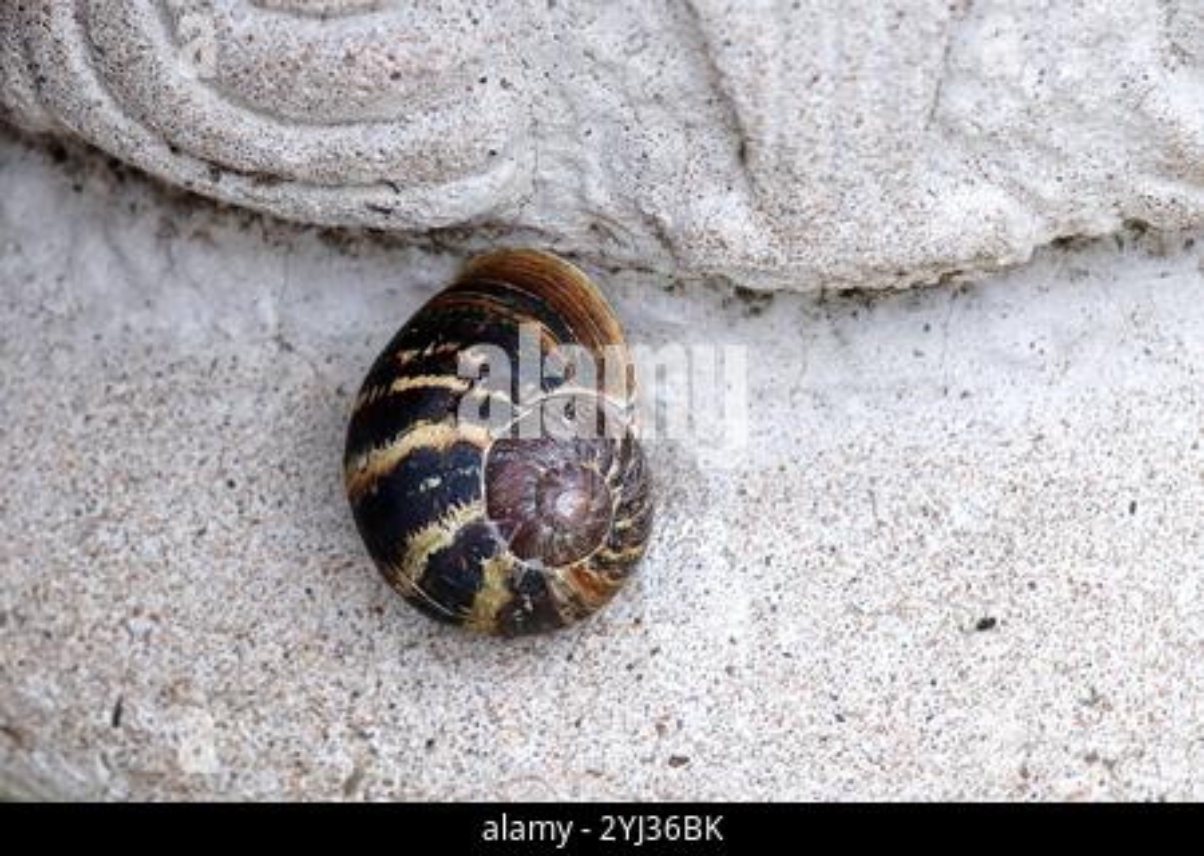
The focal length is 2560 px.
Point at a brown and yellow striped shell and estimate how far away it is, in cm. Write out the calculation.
Position in the image: (488, 477)
Endpoints: (498, 632), (501, 252)
Size in pixels = sqrt((501 - 498)**2 + (632 - 252)**2) = 380 px
Physical size ~ 3.2 cm
Depth = focal length * physical size / size in pixels = 2560 * 3.2 / 380 = 21.6 cm
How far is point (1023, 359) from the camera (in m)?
0.23
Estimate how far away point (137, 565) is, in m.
0.23
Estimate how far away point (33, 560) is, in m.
0.23
